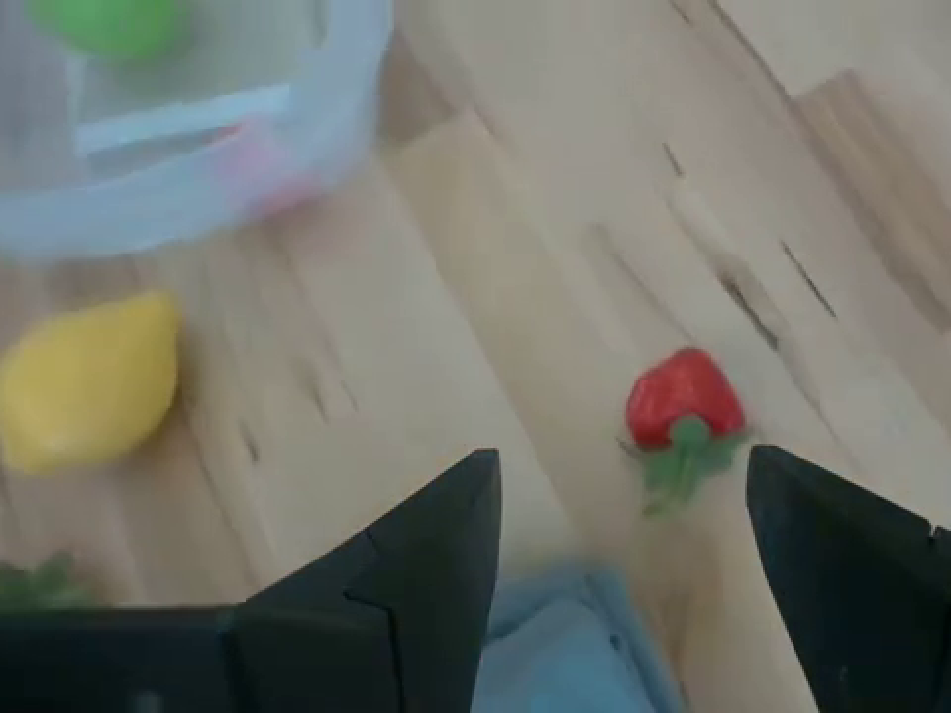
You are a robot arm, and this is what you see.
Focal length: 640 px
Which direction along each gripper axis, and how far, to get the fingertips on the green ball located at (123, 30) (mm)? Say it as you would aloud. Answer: Left one hundred sixty-three millimetres, up eighty-five millimetres, forward one hundred forty-eight millimetres
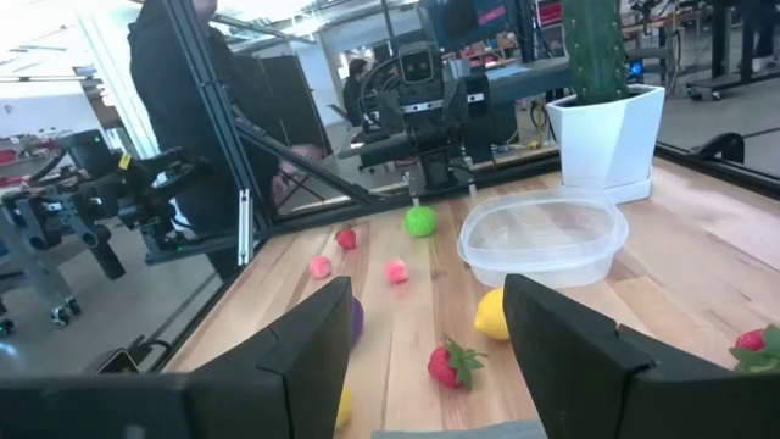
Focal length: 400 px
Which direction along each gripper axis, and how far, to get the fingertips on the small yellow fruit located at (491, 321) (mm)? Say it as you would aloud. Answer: Right seventy-six millimetres, down one hundred forty-seven millimetres, forward one hundred ninety-seven millimetres
